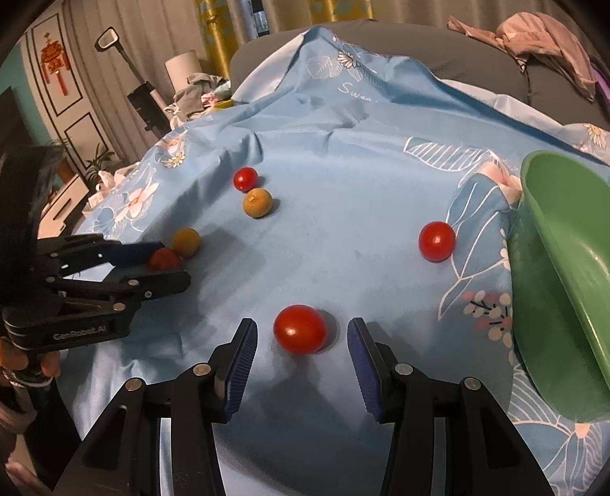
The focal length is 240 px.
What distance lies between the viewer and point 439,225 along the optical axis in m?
0.145

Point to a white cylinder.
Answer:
(183, 68)

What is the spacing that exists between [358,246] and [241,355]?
119 millimetres

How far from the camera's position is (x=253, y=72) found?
487mm

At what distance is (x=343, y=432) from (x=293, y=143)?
0.919 feet

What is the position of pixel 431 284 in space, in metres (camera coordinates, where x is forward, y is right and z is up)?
(0.140, 0.082, -0.023)

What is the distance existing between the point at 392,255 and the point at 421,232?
0.087 feet

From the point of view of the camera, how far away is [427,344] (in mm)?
115

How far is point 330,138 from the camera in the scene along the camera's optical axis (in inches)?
9.74

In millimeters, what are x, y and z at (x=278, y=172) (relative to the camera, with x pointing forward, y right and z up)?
(263, -29, 86)

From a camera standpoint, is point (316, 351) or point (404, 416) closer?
point (404, 416)

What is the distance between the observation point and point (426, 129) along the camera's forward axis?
0.947 ft

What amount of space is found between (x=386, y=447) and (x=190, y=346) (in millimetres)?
134

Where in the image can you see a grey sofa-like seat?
(422, 47)

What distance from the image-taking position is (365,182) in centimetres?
22.4

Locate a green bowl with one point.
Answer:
(569, 267)

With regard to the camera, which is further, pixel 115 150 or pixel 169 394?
pixel 115 150

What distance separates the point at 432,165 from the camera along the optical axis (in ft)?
0.673

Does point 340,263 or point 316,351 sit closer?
point 316,351

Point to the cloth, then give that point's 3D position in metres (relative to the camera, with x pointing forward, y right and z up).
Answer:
(344,122), at (0.288, 0.052, 0.168)

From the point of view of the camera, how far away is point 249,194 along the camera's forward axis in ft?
0.680
